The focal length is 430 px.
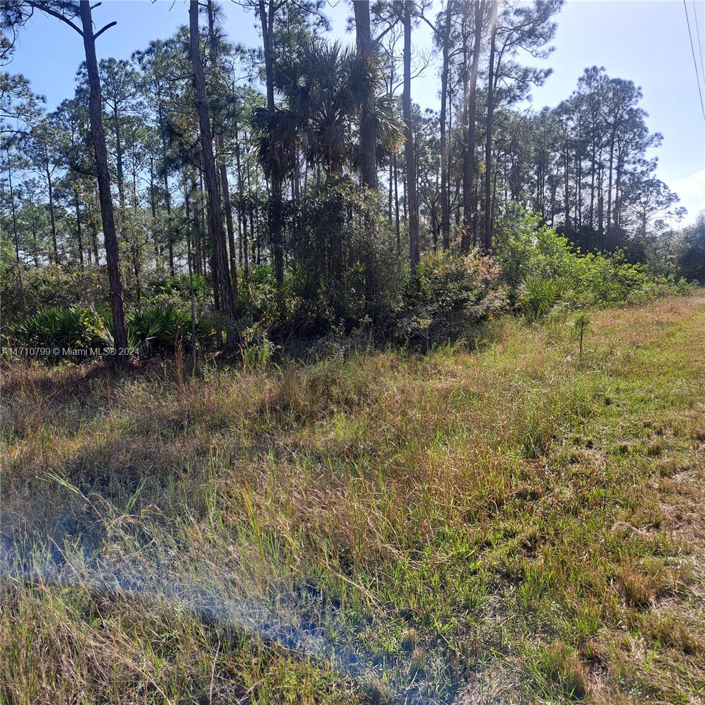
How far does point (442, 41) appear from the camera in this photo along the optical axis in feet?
67.7

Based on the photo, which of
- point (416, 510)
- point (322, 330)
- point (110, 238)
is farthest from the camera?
point (322, 330)

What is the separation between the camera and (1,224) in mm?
22938

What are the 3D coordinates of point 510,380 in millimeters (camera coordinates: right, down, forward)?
(2149, 387, 5840)

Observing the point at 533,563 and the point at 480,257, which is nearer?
the point at 533,563

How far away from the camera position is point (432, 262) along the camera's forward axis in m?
12.0

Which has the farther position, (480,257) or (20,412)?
(480,257)

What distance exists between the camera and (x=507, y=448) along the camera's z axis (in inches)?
157

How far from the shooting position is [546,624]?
7.03 feet

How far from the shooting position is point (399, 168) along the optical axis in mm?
30391

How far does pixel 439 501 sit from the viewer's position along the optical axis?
3.14 m

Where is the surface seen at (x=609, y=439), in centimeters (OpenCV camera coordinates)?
(248, 84, 416)

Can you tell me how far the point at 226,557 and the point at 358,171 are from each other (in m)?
14.6

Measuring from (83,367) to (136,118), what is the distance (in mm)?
22446

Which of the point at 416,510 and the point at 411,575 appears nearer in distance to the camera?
the point at 411,575

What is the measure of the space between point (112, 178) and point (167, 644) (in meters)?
22.9

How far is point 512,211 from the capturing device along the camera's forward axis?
94.0 feet

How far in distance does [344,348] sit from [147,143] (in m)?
23.9

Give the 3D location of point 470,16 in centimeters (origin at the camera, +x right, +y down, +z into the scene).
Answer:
(545, -1557, 1992)

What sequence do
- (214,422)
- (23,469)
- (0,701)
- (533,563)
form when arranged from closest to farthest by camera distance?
(0,701) → (533,563) → (23,469) → (214,422)

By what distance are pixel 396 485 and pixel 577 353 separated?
527cm

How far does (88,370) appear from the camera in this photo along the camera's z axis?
9023 millimetres

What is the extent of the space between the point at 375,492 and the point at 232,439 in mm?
1887
